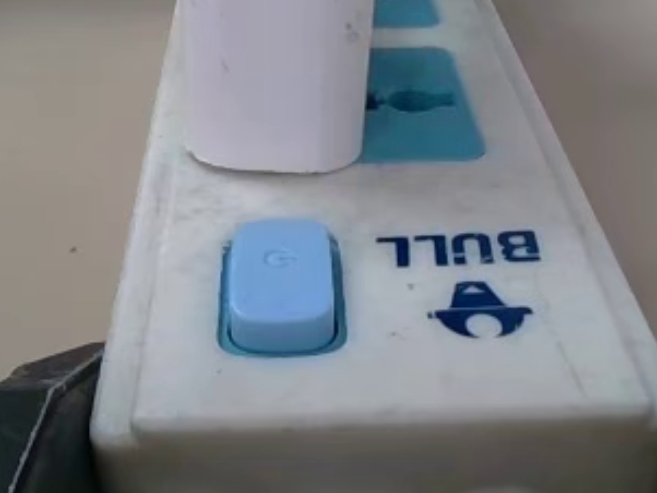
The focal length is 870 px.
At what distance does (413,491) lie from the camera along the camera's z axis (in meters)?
0.08

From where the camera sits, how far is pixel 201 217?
0.325ft

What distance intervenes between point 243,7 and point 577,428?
0.06 meters

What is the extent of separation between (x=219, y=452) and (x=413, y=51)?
0.08 metres

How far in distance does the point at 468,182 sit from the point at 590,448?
0.124 ft

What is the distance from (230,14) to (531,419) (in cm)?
5.4

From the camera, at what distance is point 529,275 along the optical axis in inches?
3.60

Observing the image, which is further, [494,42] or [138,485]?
[494,42]

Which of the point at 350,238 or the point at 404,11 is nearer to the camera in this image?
the point at 350,238

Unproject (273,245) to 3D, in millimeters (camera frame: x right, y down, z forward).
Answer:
(-6, 0, 91)

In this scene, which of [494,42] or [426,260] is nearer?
[426,260]

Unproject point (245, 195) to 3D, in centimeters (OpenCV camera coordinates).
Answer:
(-1.0, -0.6, 10.3)

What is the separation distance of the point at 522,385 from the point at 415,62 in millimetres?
65

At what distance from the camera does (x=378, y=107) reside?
4.65 inches

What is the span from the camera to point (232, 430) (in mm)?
76

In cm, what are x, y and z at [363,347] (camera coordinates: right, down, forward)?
(0.3, 1.0, 8.3)

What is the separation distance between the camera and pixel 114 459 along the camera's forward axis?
0.249ft

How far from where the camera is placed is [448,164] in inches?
4.23

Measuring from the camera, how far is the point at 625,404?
78 millimetres

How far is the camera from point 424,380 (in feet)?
0.26
